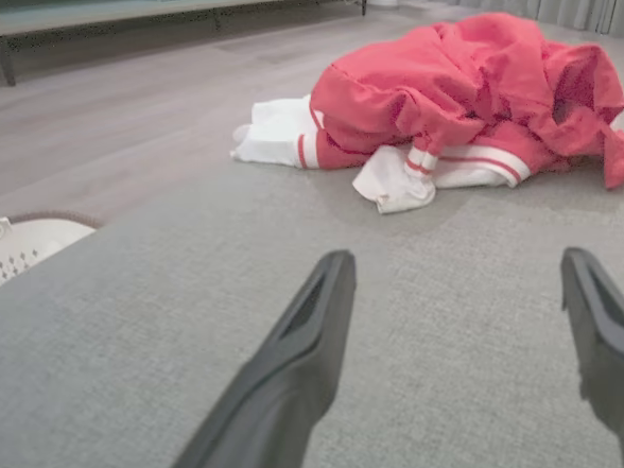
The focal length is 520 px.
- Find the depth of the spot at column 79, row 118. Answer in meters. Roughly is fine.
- 1.52m
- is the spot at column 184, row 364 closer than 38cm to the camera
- Yep
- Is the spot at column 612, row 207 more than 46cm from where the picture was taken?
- Nope
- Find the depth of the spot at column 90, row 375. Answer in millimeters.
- 249mm
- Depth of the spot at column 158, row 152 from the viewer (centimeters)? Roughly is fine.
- 134cm
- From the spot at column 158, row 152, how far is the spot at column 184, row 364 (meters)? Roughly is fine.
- 1.16m
